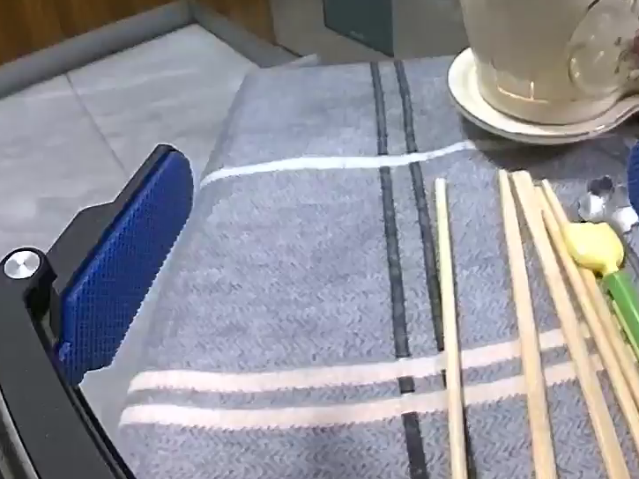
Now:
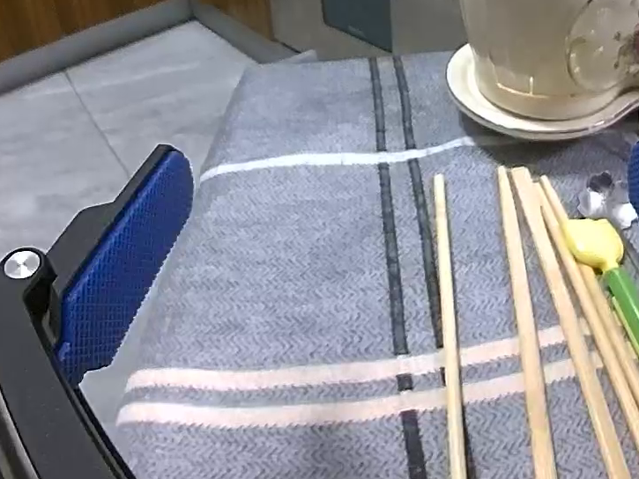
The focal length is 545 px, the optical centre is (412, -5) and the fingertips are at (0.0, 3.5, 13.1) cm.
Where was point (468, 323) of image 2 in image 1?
[469, 326]
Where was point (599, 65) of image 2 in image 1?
[600, 70]
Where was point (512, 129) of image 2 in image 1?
[513, 133]
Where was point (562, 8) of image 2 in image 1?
[563, 13]
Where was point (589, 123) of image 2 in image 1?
[589, 128]
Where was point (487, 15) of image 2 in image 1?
[489, 19]
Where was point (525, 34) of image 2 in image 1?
[526, 39]
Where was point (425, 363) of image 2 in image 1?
[426, 365]
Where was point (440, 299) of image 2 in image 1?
[441, 302]
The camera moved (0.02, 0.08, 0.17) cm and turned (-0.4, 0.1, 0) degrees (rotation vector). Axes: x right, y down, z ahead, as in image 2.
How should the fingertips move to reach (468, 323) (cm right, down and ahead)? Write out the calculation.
Match in image 1: (469, 326)
Lens distortion: too large to triangulate
Depth by eye ~ 16.6 cm
Right of the camera ~ 2.0 cm
Down from the camera ~ 11.6 cm
From the fingertips = (right, down, depth) - fingertips = (2.0, 11.6, 16.6) - (0.0, 3.5, 13.1) = (2.0, 8.1, 3.5) cm
Is that point where the fingertips would close? no
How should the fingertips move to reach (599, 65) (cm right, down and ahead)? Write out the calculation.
Match in image 1: (600, 70)
Lens distortion: small
With the camera's turn undone = (600, 70) rotated by (0.4, -0.1, 0) degrees = (599, 66)
Shift in y = 66 - 65 = 1 px, too small to triangulate
Depth by eye ~ 22.9 cm
Right of the camera ~ 8.3 cm
Down from the camera ~ 3.1 cm
From the fingertips = (right, down, depth) - fingertips = (8.3, 3.1, 22.9) - (0.0, 3.5, 13.1) = (8.3, -0.4, 9.8) cm
Is that point where the fingertips would close? no
